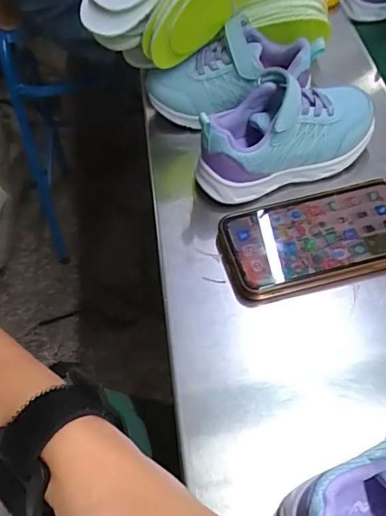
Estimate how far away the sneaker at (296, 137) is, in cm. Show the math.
Opposite edges: (197, 165), (374, 111)
True size across the view ≈ 15.4 cm
Size in the image = √((374 - 197)² + (165 - 111)²) = 185 px
Focal length ≈ 460 px
Distance = focal length · true size / size in the image = 460 · 15.4 / 185 = 38.3 cm
